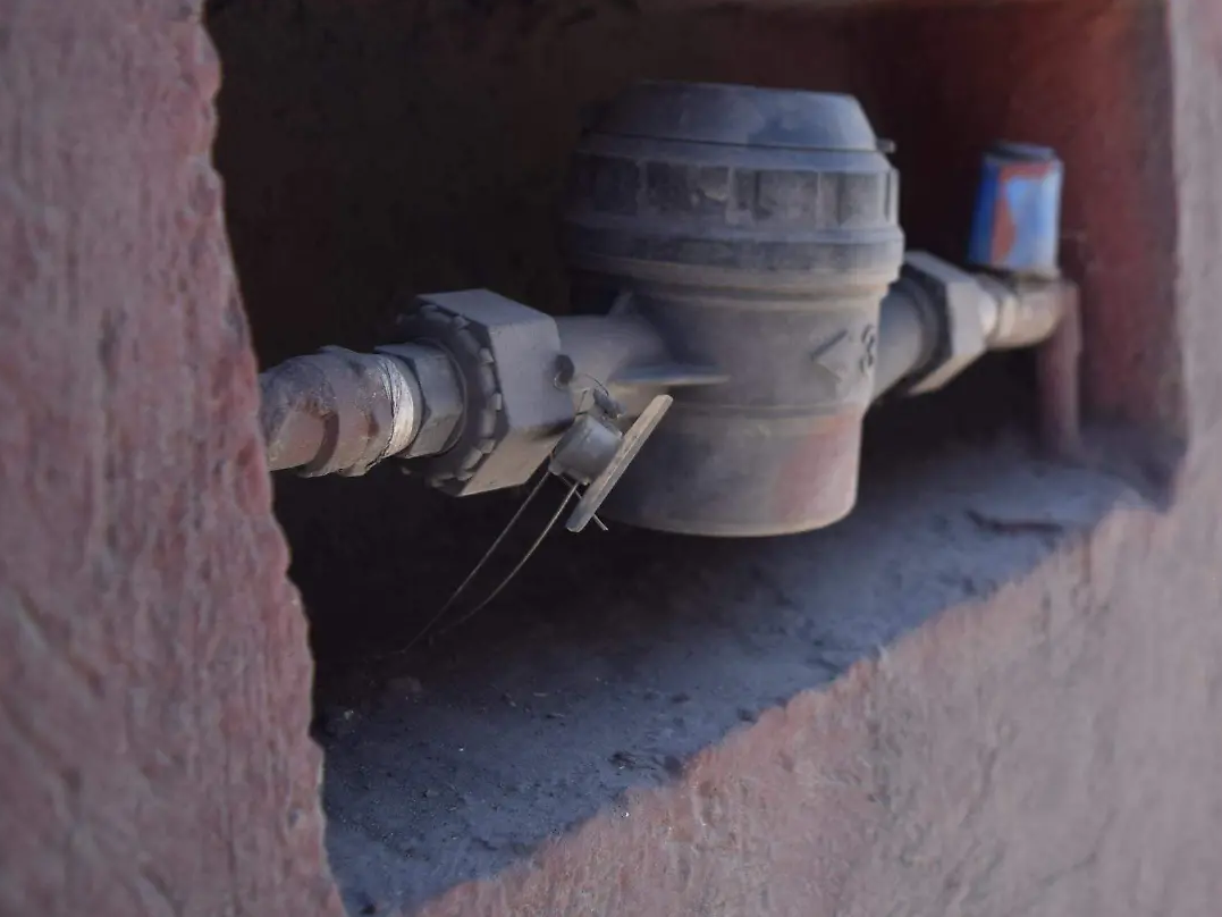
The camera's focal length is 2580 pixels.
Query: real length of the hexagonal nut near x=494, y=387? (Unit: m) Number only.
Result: 0.04
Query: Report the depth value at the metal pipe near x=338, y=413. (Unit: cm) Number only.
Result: 49
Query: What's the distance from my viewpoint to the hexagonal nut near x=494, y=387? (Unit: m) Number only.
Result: 0.53
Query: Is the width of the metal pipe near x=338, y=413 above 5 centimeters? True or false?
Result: False.
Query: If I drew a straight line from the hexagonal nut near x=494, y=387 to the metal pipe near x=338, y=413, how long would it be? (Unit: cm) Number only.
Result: 4
